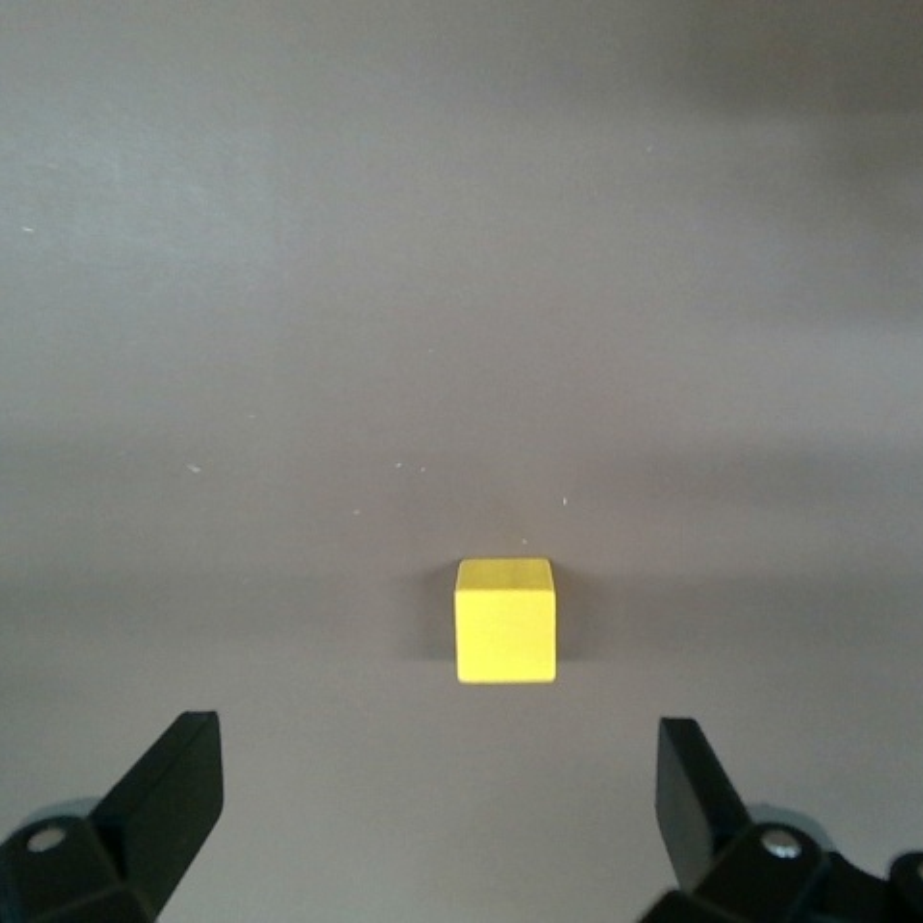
The estimated width of the block is 5.0 cm.
The z-distance from the camera to the block is 36.4 cm.
